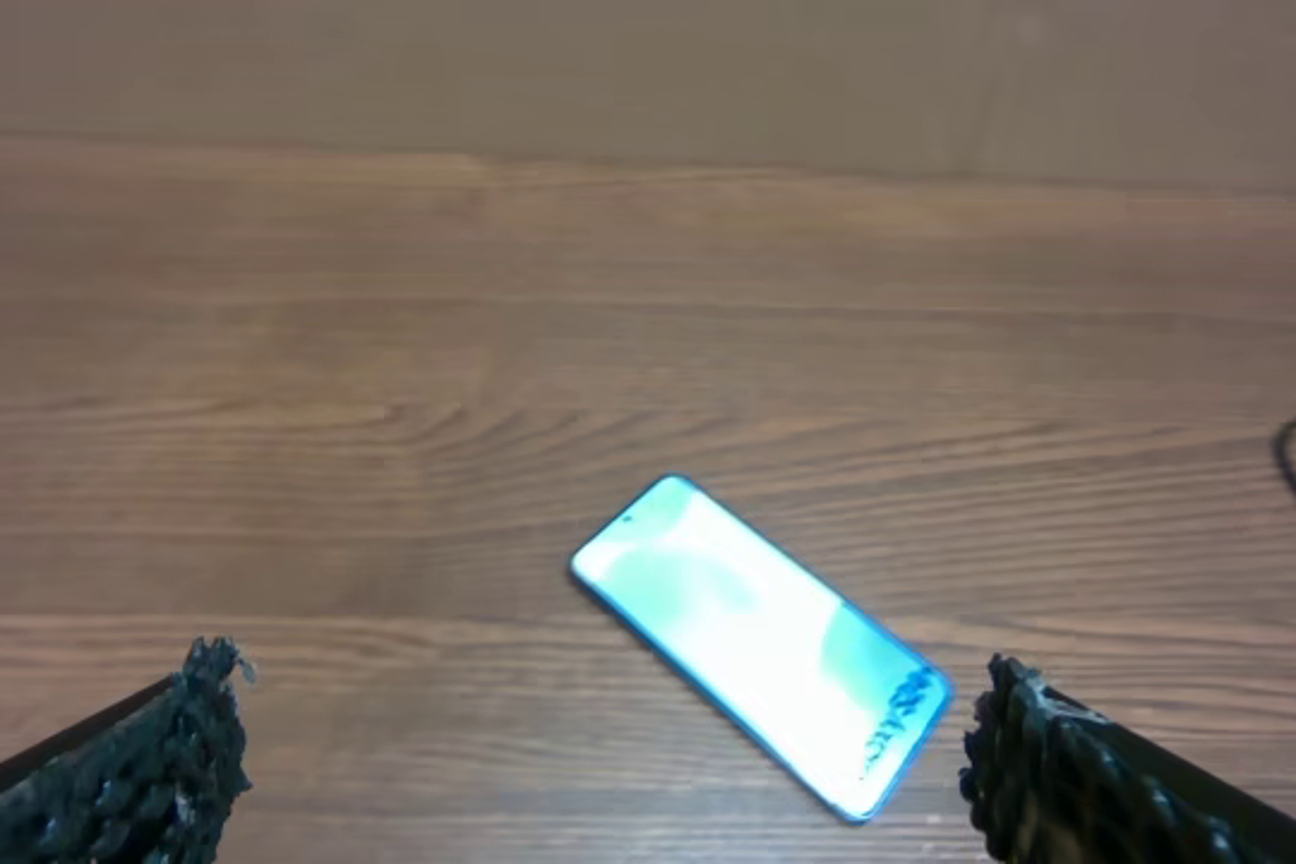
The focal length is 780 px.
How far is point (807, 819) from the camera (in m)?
0.292
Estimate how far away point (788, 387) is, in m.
0.439
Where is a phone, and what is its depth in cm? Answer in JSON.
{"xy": [824, 687], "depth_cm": 31.6}
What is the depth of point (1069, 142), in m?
0.590
